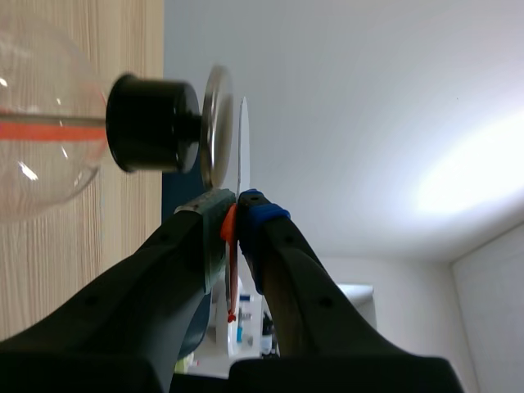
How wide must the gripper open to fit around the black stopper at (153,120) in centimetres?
3.3 cm
